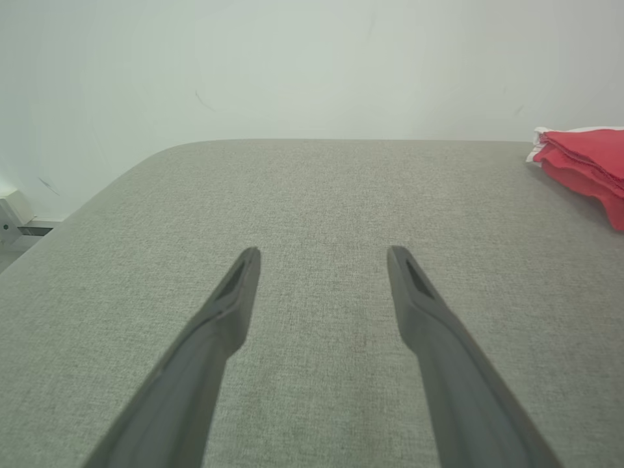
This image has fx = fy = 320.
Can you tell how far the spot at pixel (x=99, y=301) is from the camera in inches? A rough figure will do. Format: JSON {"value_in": 9}
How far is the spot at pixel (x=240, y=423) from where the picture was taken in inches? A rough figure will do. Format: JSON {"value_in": 6}
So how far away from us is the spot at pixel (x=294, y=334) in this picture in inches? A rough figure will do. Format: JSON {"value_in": 8}
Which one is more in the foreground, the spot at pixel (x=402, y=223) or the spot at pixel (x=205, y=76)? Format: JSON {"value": "spot at pixel (x=402, y=223)"}
